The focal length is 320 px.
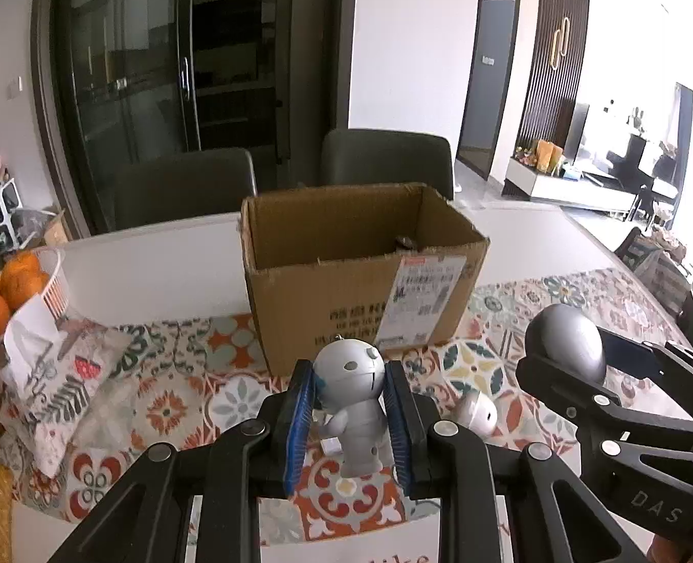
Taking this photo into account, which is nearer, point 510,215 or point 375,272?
point 375,272

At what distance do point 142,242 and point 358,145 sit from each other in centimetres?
58.4

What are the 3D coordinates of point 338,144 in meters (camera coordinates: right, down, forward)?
(-0.022, -0.364, 0.783)

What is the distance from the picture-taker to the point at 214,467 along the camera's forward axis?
0.058 m

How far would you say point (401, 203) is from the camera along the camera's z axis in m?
0.402

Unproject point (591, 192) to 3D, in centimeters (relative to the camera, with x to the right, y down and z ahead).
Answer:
(241.3, -90.1, 231.1)

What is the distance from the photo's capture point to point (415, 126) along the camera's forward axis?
1.401 metres

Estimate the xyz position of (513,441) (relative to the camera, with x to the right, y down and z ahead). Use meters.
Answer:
(0.186, 0.177, 0.282)

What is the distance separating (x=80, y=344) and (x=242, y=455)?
0.367 meters

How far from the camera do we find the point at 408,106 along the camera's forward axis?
132.2 centimetres

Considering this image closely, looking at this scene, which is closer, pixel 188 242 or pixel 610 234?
pixel 188 242

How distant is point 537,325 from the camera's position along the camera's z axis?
0.130 m

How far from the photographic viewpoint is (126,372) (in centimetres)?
32.1

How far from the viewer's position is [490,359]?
0.371 m

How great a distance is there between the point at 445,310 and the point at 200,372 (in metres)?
0.294

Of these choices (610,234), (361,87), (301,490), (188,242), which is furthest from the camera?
(610,234)

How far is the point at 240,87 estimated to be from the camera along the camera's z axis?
8.394ft

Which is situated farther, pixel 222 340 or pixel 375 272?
pixel 222 340

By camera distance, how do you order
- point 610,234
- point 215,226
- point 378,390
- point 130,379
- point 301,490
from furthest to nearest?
point 610,234, point 215,226, point 130,379, point 301,490, point 378,390

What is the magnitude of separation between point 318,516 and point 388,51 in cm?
154.2

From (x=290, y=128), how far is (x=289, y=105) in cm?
12.9

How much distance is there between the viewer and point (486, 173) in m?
2.901

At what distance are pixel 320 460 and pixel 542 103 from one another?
10.161 feet
